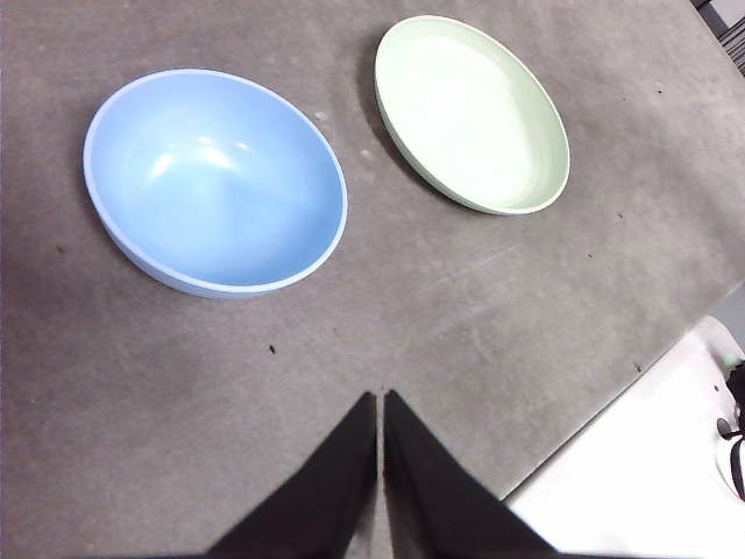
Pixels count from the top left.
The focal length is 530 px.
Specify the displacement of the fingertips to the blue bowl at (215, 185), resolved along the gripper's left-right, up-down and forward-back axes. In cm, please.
left by 10.3 centimetres, up by 1.1 centimetres and forward by 22.3 centimetres
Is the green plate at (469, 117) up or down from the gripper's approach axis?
up
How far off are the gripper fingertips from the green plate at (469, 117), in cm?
roughly 40.9 centimetres
